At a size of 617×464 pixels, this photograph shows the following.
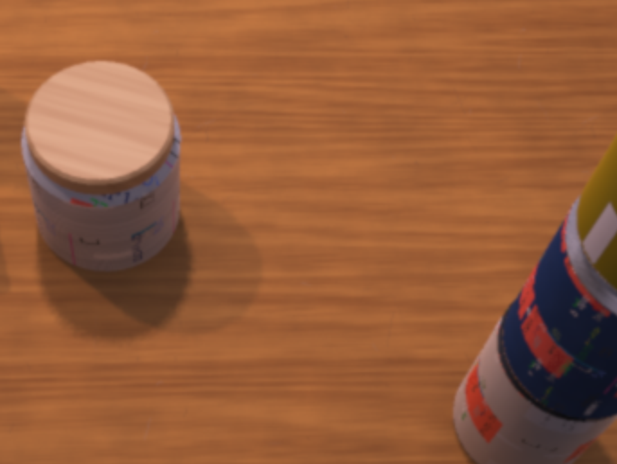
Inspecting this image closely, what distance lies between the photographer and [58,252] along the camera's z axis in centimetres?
67.4

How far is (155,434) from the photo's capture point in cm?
63.7

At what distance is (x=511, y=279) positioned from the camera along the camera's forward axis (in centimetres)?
71.0

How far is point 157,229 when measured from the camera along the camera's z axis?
66.1cm

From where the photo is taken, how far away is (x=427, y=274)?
0.706 meters

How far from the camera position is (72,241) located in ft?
2.132

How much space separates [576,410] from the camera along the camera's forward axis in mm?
538

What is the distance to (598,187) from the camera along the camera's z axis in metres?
0.444

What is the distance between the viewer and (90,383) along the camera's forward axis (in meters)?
0.647
